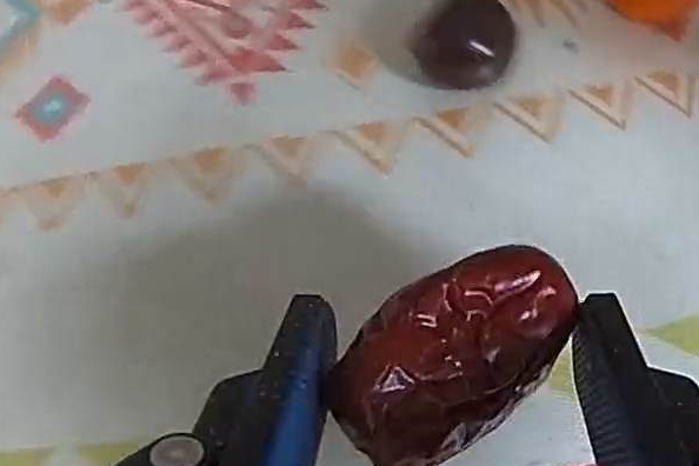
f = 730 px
[request] Does the wrinkled dark red date fail to be nearer the lens than the dark round fruit seen at x=464, y=37?
[reply] no
[request] Under the convention that brightness falls off with distance from the lens in a depth image, which object shows up more dimly, the dark round fruit seen at x=464, y=37 or the wrinkled dark red date?
[reply] the dark round fruit
[request] To put the dark round fruit seen at x=464, y=37 at the image centre by sliding the object itself, should it move right or left?
[reply] left
